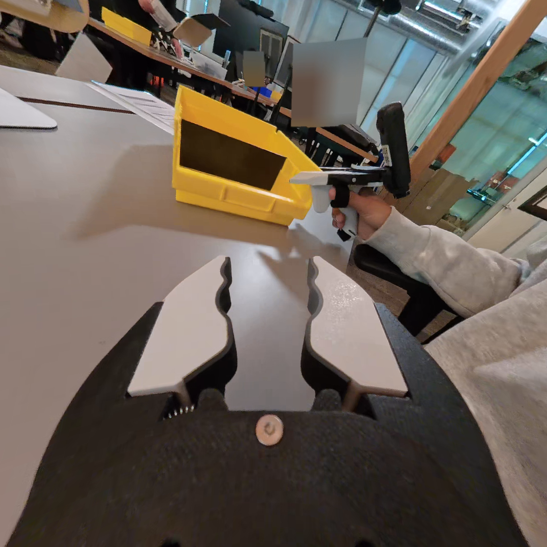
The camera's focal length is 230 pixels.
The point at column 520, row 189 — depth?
2.87 meters
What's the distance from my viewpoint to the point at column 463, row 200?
4.24 meters
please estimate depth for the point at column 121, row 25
1.85 meters
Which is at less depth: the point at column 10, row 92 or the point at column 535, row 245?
the point at column 535, row 245
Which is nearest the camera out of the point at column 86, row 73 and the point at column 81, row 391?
the point at column 81, row 391
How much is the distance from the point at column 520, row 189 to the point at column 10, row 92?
4.37 meters
